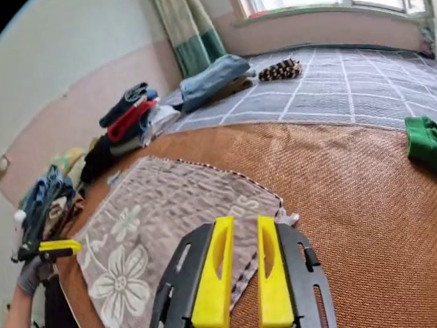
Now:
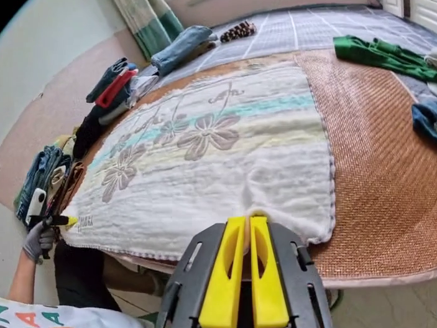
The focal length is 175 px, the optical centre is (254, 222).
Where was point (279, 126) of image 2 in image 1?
hidden
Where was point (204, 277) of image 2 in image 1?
moved
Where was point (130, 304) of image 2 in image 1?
out of view
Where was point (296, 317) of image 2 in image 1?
on the gripper
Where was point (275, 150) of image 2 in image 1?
out of view
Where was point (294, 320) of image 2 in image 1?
on the gripper
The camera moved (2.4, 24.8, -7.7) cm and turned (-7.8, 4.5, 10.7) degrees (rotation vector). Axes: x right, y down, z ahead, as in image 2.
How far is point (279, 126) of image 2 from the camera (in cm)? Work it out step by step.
In image 1: hidden, so can't triangulate
Depth by eye ≈ 28.1 cm
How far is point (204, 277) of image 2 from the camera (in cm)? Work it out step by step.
In image 1: it moved, so can't triangulate
Depth by eye ≈ 7.6 cm
